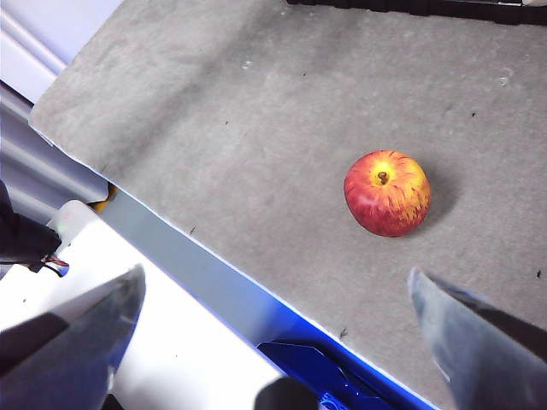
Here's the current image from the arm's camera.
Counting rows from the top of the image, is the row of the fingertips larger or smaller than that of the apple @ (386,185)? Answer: Larger.
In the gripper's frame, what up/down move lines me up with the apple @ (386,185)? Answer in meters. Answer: Down by 0.028 m.
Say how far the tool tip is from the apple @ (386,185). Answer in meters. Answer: Approximately 0.205 m.
